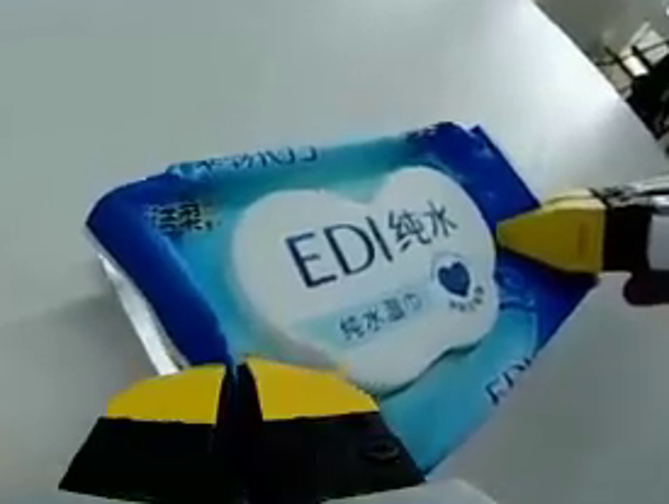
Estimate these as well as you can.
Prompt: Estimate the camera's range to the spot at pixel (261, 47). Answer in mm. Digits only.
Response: 289

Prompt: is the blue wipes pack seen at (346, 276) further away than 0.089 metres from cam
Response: yes

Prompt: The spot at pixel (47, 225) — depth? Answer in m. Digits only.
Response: 0.179

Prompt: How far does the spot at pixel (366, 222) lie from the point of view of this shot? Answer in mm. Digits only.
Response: 174

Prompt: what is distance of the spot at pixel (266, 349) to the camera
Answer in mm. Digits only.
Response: 139

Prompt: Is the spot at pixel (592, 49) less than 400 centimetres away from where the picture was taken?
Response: yes

